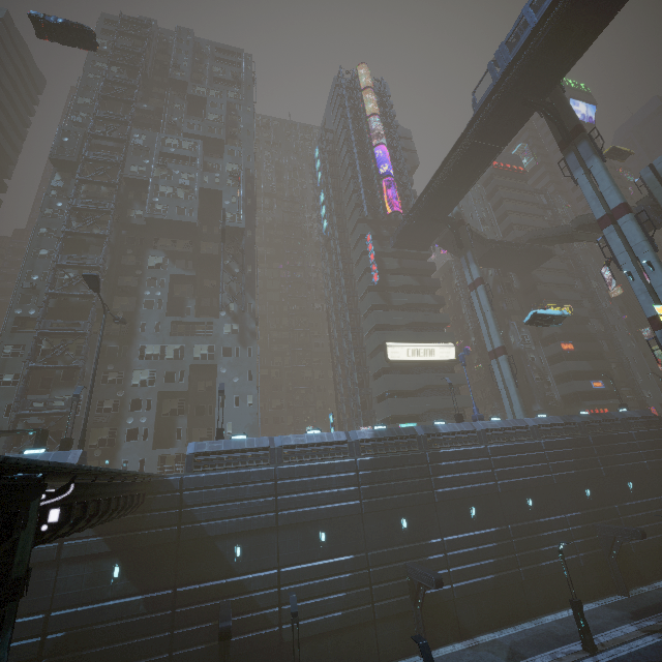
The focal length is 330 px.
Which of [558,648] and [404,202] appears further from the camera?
[404,202]

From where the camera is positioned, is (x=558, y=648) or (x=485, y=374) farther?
(x=485, y=374)

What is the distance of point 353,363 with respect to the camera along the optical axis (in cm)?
4534

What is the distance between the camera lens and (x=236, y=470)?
74.4 feet

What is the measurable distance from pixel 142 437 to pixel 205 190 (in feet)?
106

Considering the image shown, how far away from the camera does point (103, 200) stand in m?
41.6

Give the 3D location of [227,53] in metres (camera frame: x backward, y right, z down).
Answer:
(-62.44, -19.61, -52.39)

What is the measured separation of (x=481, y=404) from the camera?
184ft

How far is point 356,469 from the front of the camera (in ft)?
80.6

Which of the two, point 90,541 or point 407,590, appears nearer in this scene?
point 90,541

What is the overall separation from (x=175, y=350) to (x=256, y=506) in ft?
75.7

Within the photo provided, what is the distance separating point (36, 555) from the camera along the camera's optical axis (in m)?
18.0

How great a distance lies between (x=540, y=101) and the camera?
1211 inches

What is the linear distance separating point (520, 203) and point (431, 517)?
6003 centimetres

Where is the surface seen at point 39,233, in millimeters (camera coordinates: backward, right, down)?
(-39312, -34583, -11609)

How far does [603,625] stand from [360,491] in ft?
59.5

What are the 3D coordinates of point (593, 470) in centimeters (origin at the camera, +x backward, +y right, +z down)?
(-3041, 2409, 1278)

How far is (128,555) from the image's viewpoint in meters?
19.2

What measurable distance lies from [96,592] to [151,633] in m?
3.77

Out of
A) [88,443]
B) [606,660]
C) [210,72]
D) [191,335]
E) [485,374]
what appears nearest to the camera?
[606,660]

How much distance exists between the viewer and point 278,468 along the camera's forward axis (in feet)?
75.7

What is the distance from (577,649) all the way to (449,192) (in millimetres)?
41706

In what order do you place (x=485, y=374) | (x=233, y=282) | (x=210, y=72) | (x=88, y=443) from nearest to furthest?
(x=88, y=443), (x=233, y=282), (x=485, y=374), (x=210, y=72)
